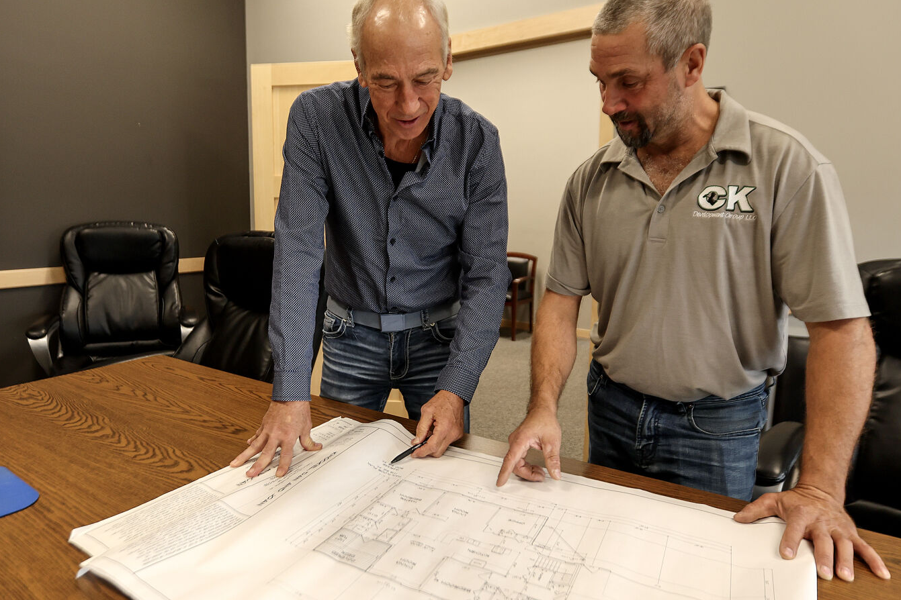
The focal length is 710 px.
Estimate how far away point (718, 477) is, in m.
1.11
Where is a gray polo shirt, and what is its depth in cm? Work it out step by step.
Pixel: (708, 256)
Endpoints: (551, 290), (844, 203)
Span in pixels = sqrt((844 - 551)^2 + (290 - 203)^2) = 306 px
Physical span: about 46.2 cm
Depth = focal length * physical span / span in pixels = 710 * 46.2 / 306 = 107.2 cm
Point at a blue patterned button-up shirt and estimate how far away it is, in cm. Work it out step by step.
Pixel: (388, 231)
Endpoints: (355, 80), (439, 389)
Span in pixels = sqrt((439 - 355)^2 + (389 - 80)^2) = 320 px
Physical span: about 57.6 cm
Depth = focal length * physical span / span in pixels = 710 * 57.6 / 320 = 127.8 cm
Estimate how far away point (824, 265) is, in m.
0.95
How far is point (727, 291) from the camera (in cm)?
105.4
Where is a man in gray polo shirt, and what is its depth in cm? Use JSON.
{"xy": [699, 282], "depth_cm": 106.8}
